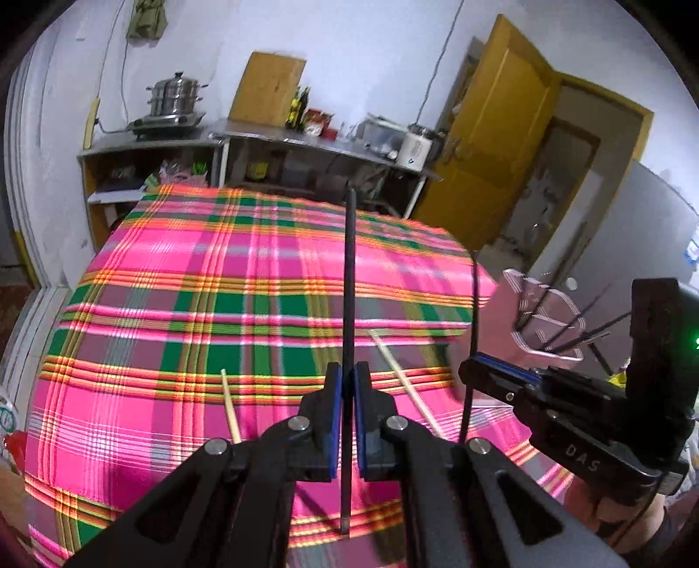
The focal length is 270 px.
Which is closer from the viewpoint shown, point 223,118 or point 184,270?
point 184,270

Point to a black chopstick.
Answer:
(350, 280)

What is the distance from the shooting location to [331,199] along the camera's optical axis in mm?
1449

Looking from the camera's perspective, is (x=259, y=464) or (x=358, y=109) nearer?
(x=259, y=464)

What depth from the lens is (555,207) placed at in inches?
111.66

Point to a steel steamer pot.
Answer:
(175, 94)

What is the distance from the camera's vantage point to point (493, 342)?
10.30 inches

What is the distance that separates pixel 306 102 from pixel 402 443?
5.267ft

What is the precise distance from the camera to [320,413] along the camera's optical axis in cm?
8.6

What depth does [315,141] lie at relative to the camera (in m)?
1.108

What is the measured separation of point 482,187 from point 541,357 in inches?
67.30

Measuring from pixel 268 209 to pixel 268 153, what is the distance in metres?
1.030

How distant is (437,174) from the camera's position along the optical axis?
138.2cm

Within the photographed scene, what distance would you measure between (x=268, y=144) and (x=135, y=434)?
145.2cm

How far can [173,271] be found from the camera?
0.297 m

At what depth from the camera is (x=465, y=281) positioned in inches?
20.04

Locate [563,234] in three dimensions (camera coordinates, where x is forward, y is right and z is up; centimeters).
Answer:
(211.5, 233.3, 70.8)

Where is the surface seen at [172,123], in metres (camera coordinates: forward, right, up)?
(0.755, -0.711, 0.730)

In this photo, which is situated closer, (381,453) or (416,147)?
(381,453)
